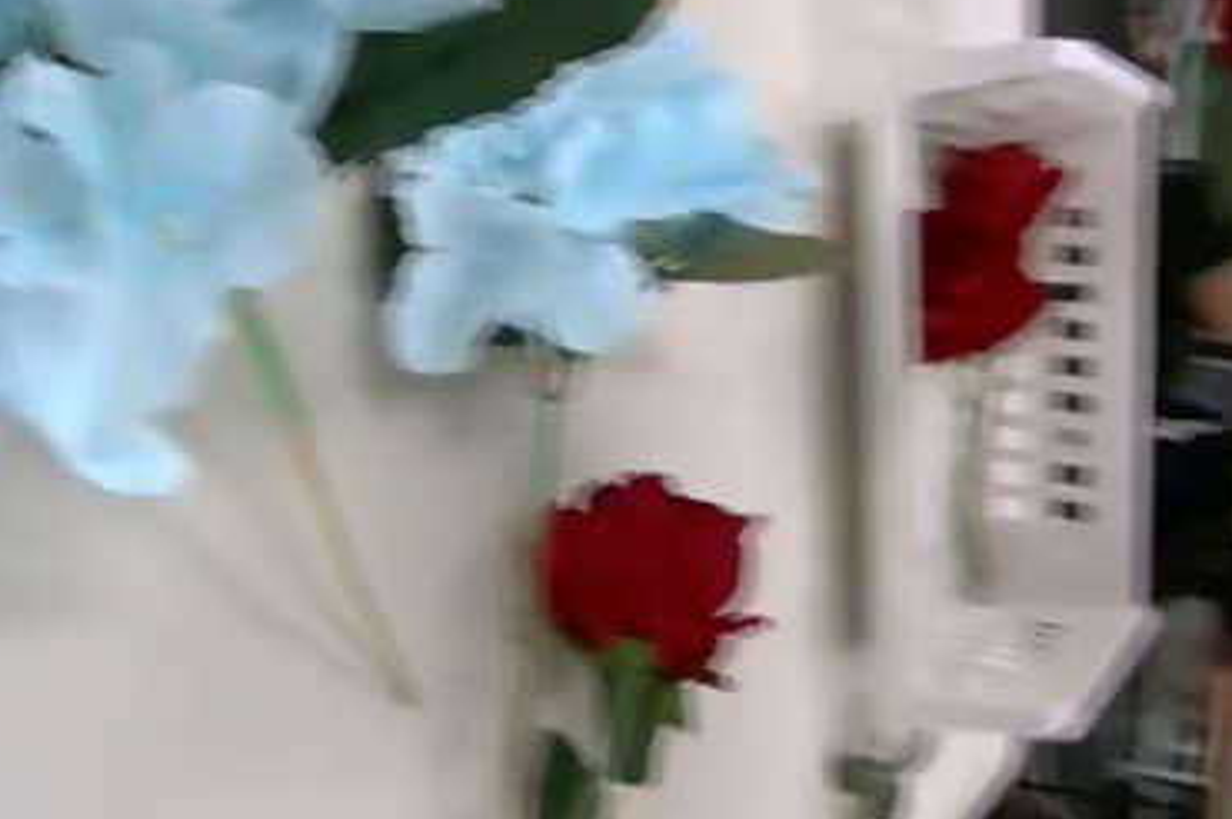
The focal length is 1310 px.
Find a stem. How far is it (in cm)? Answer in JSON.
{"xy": [251, 321], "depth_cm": 35.5}
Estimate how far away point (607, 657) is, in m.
0.45
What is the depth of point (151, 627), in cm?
33.8
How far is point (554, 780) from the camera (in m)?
0.48
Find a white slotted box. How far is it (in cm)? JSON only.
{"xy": [1073, 424], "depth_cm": 88.5}
